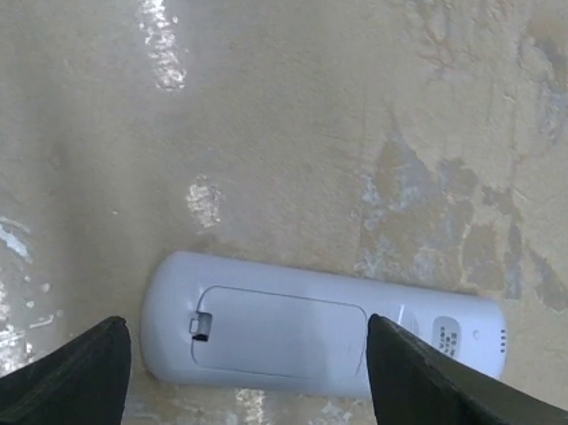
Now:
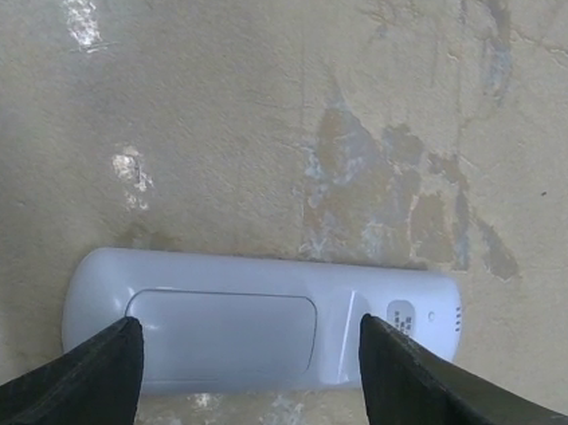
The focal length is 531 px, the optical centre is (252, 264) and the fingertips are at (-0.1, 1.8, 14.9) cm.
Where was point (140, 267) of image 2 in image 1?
[209, 269]
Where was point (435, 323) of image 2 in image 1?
[480, 342]
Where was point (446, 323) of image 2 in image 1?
[491, 343]
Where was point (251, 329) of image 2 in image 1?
[304, 332]
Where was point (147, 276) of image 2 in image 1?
[214, 278]
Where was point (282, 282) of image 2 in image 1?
[335, 291]
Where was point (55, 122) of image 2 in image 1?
[148, 145]
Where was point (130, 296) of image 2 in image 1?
[201, 294]
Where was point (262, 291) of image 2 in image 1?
[316, 299]
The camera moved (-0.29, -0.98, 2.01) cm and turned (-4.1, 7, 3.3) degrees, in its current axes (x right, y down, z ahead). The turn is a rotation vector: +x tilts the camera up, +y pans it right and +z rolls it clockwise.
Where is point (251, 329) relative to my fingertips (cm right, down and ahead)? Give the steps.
Match in image 1: (304, 332)
Lens distortion: small
Corrected for the turn = (304, 332) rotated by (4.1, -7, -3.3) degrees = (242, 292)
Shift in y = 292 − 329 = -37 px
Pixels from centre = 292 − 264 = 28 px
Depth = (focal length × move down − pixels from centre × move ahead) / shift = (531 × (-0.98) − 28 × 2.01) / (-37) = (-520.38 − 56.28) / (-37) = -576.66 / (-37) = 15.6 cm
Right of the camera = (x − centre x) × depth / focal length = (251 − 252) × 15.6 / 531 = 0.0 cm
Down from the camera = (y − centre y) × depth / focal length = (329 − 264) × 15.6 / 531 = 1.9 cm
Offset = (right, down, depth) − fingertips = (0.0, 1.9, 15.6) − (-0.1, 1.8, 14.9) = (0.1, 0.1, 0.7) cm
If I closed now, would that point be between the fingertips? yes
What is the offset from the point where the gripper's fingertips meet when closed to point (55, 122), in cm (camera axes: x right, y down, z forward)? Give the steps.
Match in image 1: (148, 145)
Lens distortion: small
Corrected for the turn = (148, 145) rotated by (4.1, -7, -3.3) degrees = (68, 108)
Shift in y = 108 − 122 = -14 px
Pixels from centre = 108 − 264 = -156 px
Depth = (focal length × move down − pixels from centre × move ahead) / shift = (531 × (-0.98) − (-156) × 2.01) / (-14) = (-520.38 − (-313.56)) / (-14) = -206.82 / (-14) = 14.8 cm
Right of the camera = (x − centre x) × depth / focal length = (55 − 252) × 14.8 / 531 = -5.5 cm
Down from the camera = (y − centre y) × depth / focal length = (122 − 264) × 14.8 / 531 = -4.0 cm
Offset = (right, down, depth) − fingertips = (-5.5, -4.0, 14.8) − (-0.1, 1.8, 14.9) = (-5.4, -5.8, -0.1) cm
If I closed now, would that point be between the fingertips? no
